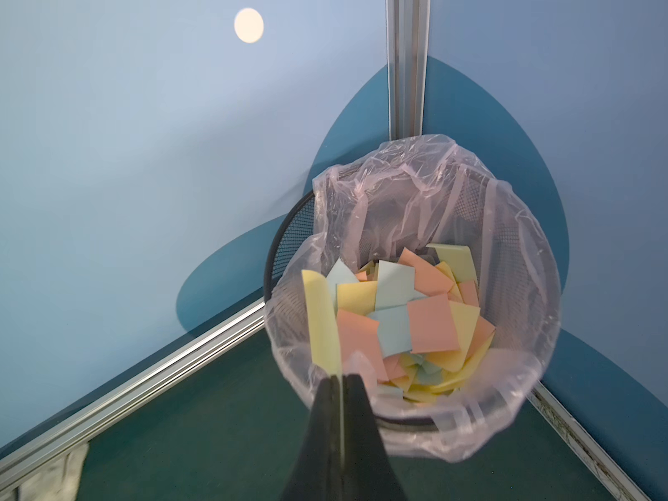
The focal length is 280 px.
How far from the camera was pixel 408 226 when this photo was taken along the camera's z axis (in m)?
0.344

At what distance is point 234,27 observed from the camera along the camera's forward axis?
249 millimetres

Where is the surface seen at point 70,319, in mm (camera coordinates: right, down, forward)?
(-324, 78, 341)

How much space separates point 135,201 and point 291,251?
176 mm

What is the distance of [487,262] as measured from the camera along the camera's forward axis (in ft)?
0.953

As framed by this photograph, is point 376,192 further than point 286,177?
No

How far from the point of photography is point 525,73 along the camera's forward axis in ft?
0.808

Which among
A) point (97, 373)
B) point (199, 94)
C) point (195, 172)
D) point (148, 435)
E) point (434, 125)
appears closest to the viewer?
point (199, 94)

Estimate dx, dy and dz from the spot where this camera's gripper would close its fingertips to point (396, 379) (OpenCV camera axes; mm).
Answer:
(65, 82, 214)

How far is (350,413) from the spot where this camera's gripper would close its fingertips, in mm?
20

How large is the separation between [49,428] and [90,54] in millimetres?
490

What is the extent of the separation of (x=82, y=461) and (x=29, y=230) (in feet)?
1.266

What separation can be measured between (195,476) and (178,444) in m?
0.054

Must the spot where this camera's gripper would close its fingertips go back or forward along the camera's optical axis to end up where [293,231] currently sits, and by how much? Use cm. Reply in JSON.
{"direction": "forward", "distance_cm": 19.9}

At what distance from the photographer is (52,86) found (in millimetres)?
213

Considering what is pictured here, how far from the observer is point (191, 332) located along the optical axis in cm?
45.4

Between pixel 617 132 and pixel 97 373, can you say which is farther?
pixel 97 373

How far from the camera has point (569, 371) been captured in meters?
0.356

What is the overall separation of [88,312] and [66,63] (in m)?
0.267

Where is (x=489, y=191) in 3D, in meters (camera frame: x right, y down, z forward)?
(0.142, -0.050, 0.258)

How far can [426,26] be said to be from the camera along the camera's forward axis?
0.996 ft

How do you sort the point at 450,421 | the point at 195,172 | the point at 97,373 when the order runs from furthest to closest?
the point at 97,373, the point at 195,172, the point at 450,421

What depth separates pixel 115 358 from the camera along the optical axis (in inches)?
16.23

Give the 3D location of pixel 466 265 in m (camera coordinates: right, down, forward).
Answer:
(0.154, 0.016, 0.328)

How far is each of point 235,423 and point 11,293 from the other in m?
0.317

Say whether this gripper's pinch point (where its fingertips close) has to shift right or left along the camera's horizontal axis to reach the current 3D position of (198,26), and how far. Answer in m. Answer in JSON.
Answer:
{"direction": "left", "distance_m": 0.121}
